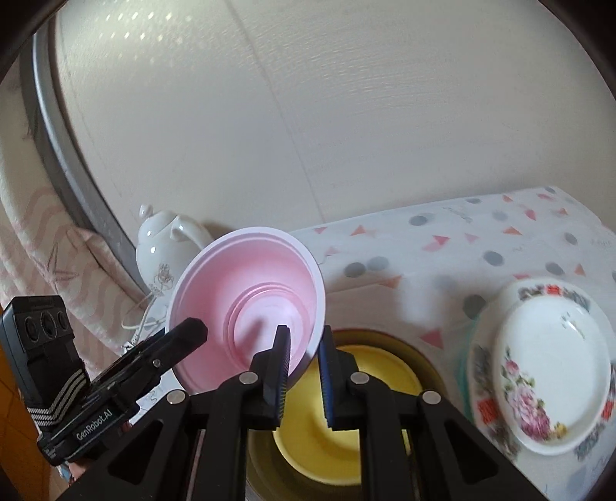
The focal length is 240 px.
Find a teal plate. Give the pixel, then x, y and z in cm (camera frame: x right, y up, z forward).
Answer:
(463, 380), at (12.4, -8.7, 13.7)

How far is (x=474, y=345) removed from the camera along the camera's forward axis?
14.6 cm

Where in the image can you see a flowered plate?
(554, 369)

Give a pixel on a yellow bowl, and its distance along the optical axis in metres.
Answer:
(343, 453), 0.148 metres

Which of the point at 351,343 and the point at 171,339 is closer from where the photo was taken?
the point at 171,339

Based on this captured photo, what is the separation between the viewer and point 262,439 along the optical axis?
15.7 cm

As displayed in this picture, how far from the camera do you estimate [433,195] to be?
399mm

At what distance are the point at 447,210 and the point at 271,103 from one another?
1.146 ft

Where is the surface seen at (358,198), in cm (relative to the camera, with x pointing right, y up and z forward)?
(10.2, 13.0, 41.9)

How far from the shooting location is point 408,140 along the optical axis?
339 millimetres

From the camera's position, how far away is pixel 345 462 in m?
0.138

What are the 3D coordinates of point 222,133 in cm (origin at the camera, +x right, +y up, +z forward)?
(-14.1, 23.4, 34.6)

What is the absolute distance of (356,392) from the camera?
7.0 centimetres

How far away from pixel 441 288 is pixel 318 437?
20.6 centimetres

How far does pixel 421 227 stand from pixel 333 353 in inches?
12.57

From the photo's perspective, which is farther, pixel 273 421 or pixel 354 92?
pixel 354 92

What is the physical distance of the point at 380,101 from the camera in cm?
30.2

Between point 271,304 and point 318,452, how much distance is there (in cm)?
12.9

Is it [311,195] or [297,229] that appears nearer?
[311,195]

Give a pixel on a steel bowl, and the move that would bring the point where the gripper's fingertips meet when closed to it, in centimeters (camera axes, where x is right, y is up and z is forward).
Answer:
(424,363), offset (8.8, -3.2, 1.7)

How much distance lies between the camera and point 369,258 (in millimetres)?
332
